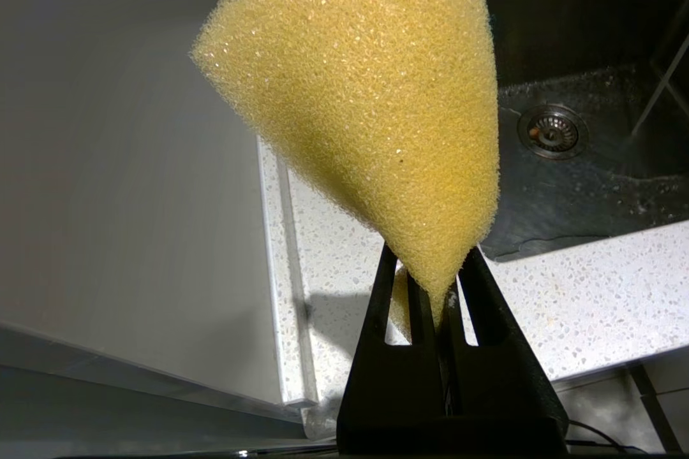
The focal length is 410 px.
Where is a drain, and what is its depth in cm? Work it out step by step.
Pixel: (552, 129)
Edge pixels: (518, 132), (587, 132)
Span in pixels = 587 − 518 = 69 px
True span ≈ 11.5 cm
Distance = focal length × true span / span in pixels = 410 × 11.5 / 69 = 68.3 cm
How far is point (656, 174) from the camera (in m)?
0.645
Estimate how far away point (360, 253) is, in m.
0.391
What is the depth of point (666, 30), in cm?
67.3
